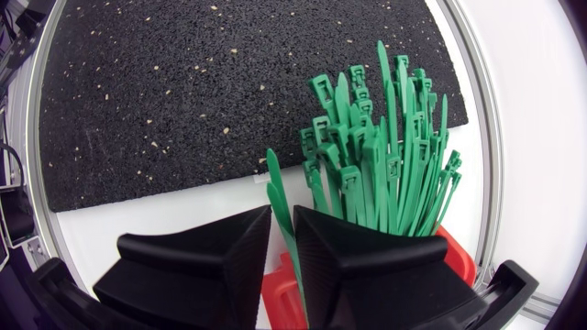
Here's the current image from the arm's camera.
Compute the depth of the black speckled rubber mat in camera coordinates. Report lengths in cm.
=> 14.8 cm
